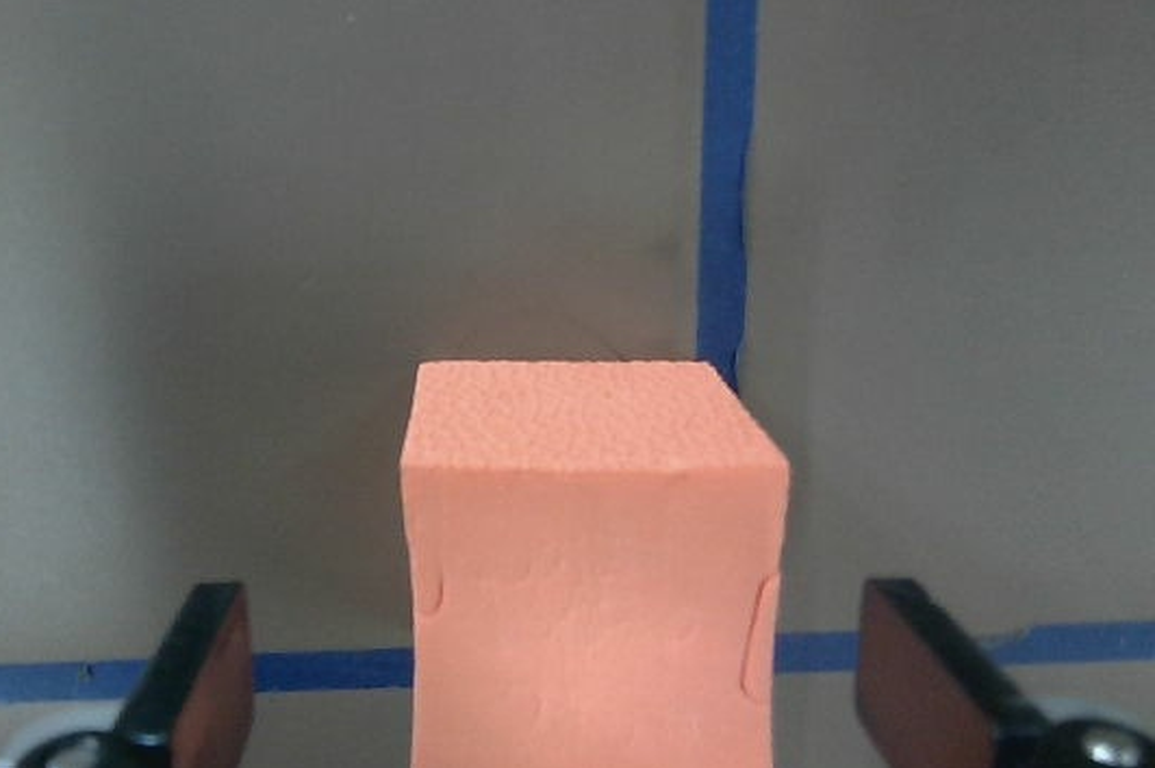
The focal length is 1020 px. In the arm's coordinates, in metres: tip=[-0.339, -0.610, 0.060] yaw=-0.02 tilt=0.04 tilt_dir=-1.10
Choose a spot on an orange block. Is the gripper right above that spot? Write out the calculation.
Orange block: at (593, 506)
Going straight down, the gripper lands at: (551, 606)
Gap right in the image ~ 0.006 m
Gap up in the image ~ 0.016 m
Image right, in the arm's axes = (cos(yaw), sin(yaw)) = (cos(-0.02), sin(-0.02)) = (1.000, -0.020)
Image up, in the arm's axes = (-sin(yaw), cos(yaw)) = (0.020, 1.000)
Move = gap right * image right + gap up * image up = 0.006 * (1.000, -0.020) + 0.016 * (0.020, 1.000) = (0.006, 0.016) m
Target = tip + move = (-0.339, -0.610) + (0.006, 0.016) = (-0.333, -0.594) m
Length of the move = sqrt(0.006**2 + 0.016**2) = 0.017 m
Lined up (within 0.02 m)? 0.017 < 0.02, so yes
